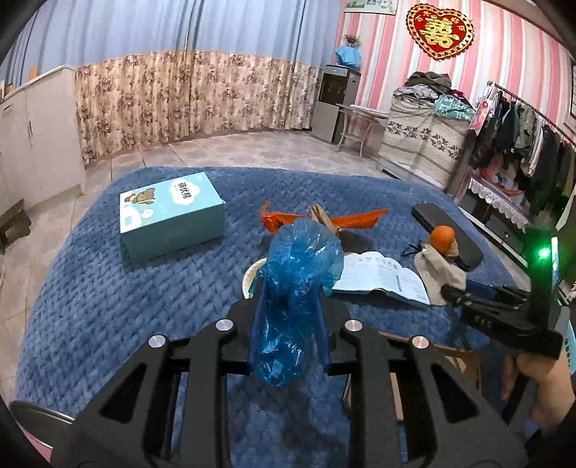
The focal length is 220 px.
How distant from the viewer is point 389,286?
0.200 m

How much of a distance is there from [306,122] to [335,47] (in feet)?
4.090

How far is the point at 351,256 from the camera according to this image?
0.767ft

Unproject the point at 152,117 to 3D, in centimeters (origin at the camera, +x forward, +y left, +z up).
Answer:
(160.1, 127.0, 104.0)

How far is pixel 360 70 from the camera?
221.6 cm

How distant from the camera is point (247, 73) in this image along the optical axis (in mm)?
1957

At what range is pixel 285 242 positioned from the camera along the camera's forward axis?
0.134 m

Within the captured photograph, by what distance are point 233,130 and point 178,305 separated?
2.537 meters

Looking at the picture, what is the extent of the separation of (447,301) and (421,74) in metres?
2.222

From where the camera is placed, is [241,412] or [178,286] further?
[178,286]

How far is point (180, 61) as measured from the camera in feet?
4.641

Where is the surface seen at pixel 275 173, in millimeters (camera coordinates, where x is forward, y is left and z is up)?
(360, 20, 92)

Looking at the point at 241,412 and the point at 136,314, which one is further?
the point at 136,314

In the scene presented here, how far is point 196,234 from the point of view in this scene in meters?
0.217

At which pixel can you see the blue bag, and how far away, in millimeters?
[298,280], 114 millimeters

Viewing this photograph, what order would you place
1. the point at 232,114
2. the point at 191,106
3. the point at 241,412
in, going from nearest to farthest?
the point at 241,412 → the point at 191,106 → the point at 232,114

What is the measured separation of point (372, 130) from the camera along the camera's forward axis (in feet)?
7.472

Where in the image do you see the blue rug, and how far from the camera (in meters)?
(108, 306), 0.142 meters

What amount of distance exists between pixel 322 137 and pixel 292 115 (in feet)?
1.595
